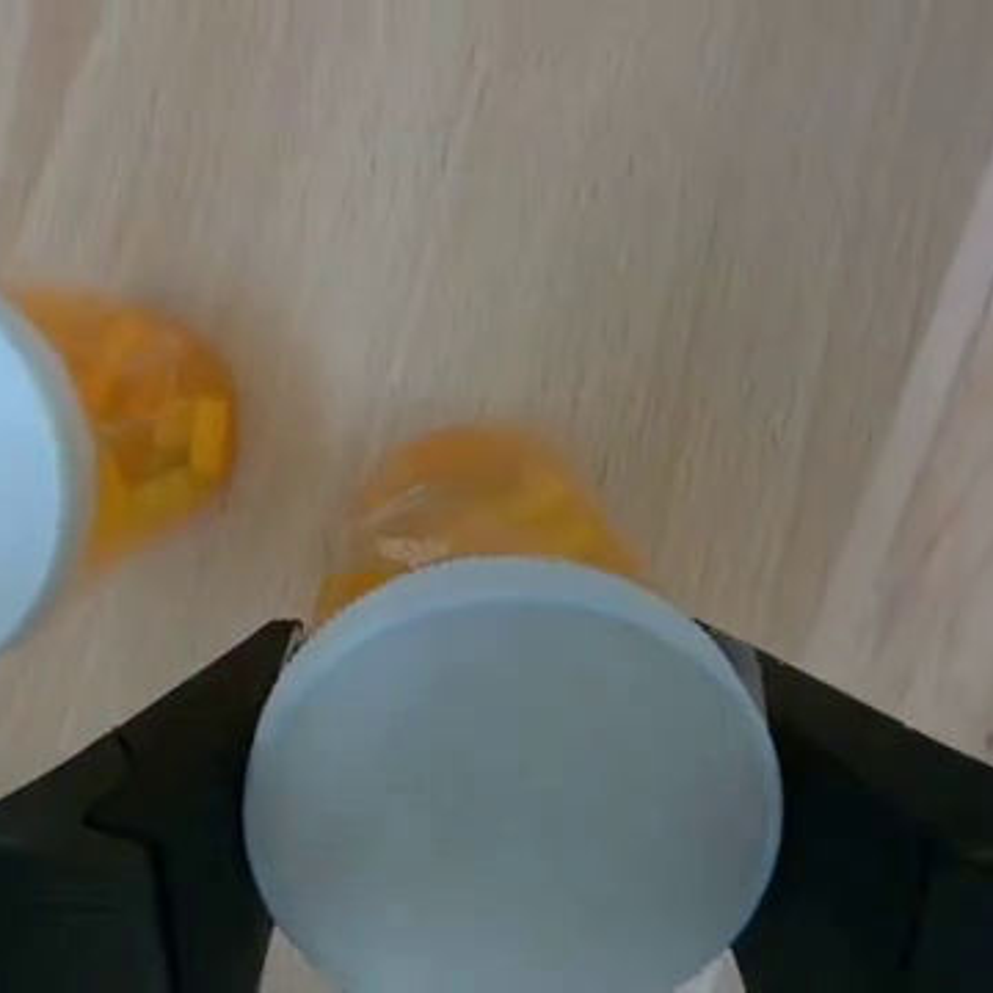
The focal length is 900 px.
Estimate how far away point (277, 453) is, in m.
0.151
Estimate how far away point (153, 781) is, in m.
0.066
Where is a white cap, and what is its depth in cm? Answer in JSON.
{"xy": [511, 781], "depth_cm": 7.0}
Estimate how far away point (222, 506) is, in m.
0.154
